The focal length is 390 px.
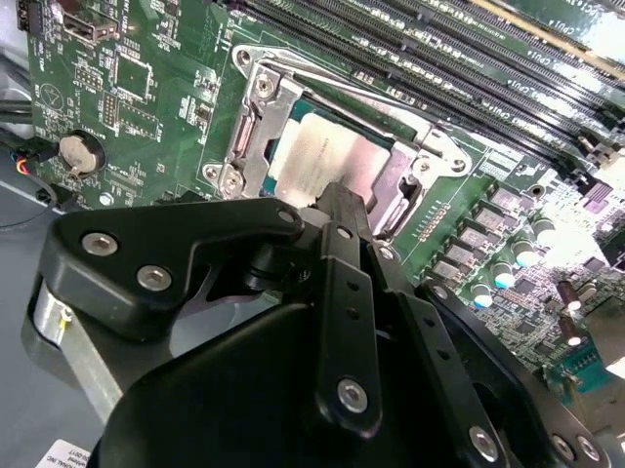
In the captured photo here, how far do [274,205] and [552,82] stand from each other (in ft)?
0.338

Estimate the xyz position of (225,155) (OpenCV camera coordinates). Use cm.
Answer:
(-4.0, -3.5, 17.8)

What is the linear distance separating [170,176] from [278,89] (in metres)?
0.077

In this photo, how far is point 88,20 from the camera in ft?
0.482

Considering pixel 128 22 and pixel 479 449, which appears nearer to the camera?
pixel 479 449

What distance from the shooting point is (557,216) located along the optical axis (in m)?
0.156

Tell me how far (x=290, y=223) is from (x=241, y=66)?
78 mm

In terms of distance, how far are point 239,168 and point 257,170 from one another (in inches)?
0.40

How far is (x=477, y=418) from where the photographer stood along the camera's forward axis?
72 millimetres

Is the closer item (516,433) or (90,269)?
(90,269)

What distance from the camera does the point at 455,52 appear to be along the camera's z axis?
131 mm

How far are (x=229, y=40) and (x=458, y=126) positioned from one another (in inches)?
3.70

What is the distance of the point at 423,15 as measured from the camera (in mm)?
127

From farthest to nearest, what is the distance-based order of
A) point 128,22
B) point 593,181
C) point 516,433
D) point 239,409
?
point 128,22 > point 593,181 > point 516,433 > point 239,409

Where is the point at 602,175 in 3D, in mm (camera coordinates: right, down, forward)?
(99, -19, 131)

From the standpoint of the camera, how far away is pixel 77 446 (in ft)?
0.464

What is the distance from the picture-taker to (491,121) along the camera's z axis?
0.138m

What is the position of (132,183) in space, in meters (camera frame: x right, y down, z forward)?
(-0.094, -0.025, 0.201)

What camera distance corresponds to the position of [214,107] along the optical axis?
16.6cm

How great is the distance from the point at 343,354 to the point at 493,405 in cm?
5.3

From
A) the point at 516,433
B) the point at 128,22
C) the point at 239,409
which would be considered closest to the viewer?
the point at 239,409

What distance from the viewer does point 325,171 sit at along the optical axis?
6.35 inches

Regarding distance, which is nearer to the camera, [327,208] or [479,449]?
[479,449]
